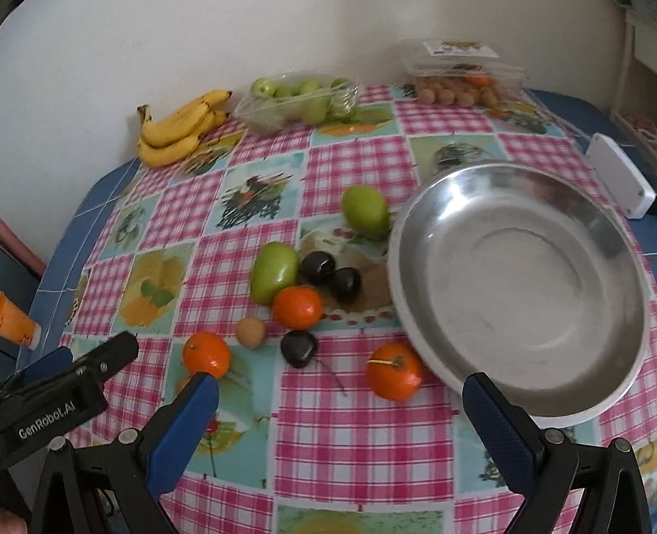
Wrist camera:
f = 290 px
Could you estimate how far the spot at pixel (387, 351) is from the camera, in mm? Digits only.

170

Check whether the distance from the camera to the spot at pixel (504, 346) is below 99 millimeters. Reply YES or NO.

NO.

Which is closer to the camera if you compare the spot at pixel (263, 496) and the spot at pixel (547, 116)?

spot at pixel (263, 496)

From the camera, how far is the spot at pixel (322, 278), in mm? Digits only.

230

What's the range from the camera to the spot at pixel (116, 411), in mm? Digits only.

216

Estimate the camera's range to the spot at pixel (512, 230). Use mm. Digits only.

225

